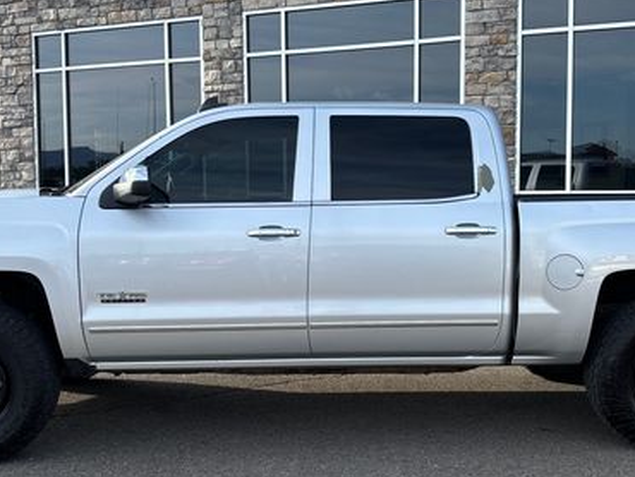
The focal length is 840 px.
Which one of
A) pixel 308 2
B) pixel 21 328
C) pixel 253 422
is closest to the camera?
pixel 21 328

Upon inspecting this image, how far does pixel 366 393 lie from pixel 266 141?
2.25 m

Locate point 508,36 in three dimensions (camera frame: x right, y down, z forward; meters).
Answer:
(2.61, -2.75, 11.31)

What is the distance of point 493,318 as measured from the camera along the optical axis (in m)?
4.77

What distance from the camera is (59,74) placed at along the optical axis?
1472cm

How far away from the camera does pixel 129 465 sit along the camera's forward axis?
472 centimetres

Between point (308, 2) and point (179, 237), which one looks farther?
point (308, 2)

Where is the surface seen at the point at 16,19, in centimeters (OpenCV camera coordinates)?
(-533, -388, 1497)

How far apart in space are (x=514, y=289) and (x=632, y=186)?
22.7 ft

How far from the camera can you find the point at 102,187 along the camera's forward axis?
4799mm

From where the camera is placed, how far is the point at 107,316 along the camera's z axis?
472 cm

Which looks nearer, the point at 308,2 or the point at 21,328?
the point at 21,328

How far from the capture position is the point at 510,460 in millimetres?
4711

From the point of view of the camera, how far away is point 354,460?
15.6 ft

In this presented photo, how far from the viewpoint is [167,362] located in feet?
16.0

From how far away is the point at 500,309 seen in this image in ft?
15.6

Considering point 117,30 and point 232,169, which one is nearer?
point 232,169

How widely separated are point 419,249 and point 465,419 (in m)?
1.46

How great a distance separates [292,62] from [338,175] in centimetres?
829

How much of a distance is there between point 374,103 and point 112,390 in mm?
3051

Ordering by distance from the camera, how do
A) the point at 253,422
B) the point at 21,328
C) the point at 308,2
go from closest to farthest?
the point at 21,328 < the point at 253,422 < the point at 308,2

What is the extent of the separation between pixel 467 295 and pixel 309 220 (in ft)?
3.28

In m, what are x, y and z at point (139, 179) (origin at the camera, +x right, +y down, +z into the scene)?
(-0.96, -0.32, 4.54)
